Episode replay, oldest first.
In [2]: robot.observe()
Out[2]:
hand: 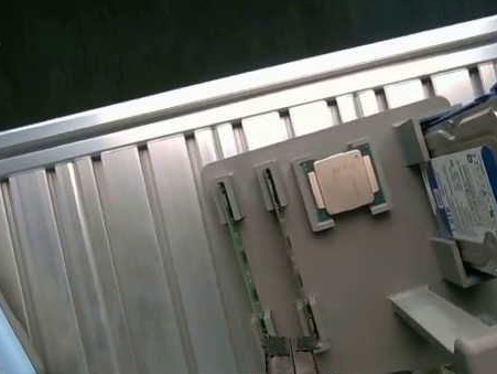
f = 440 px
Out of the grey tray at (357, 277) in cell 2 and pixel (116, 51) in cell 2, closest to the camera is the grey tray at (357, 277) in cell 2.
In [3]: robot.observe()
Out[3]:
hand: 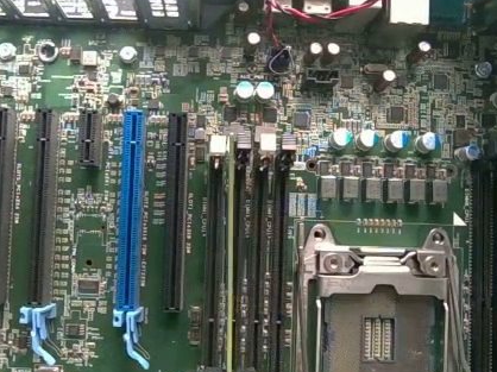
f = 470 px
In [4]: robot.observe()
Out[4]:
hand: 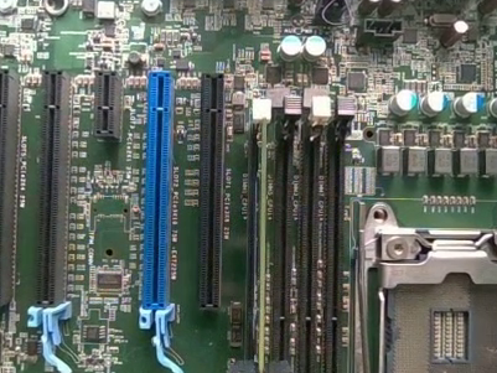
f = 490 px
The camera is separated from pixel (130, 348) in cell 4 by 19.0 centimeters.
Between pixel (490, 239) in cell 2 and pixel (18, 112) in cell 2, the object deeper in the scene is pixel (18, 112) in cell 2.
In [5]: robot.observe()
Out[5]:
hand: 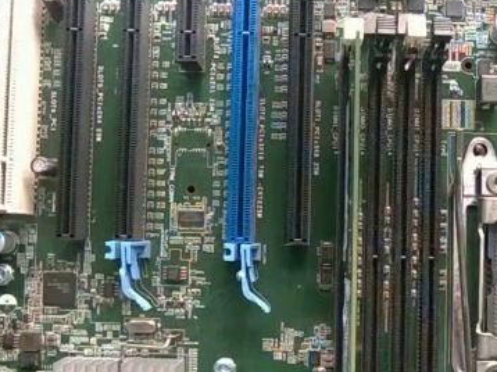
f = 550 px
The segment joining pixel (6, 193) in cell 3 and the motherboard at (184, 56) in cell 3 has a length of 10.6 centimeters.
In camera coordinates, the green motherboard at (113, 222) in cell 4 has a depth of 19.2 centimeters.
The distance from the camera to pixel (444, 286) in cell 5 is 19.2 centimeters.
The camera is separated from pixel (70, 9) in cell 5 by 21.0 centimeters.
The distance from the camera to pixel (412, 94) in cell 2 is 34.9 centimeters.
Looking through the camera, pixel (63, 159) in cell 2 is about 36.5 centimeters away.
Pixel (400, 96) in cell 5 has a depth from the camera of 20.0 centimeters.
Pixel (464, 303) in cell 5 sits 18.8 centimeters from the camera.
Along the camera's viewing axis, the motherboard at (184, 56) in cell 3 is 22.5 centimeters out.
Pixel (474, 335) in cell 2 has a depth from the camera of 21.0 centimeters.
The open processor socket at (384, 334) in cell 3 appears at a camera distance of 22.0 centimeters.
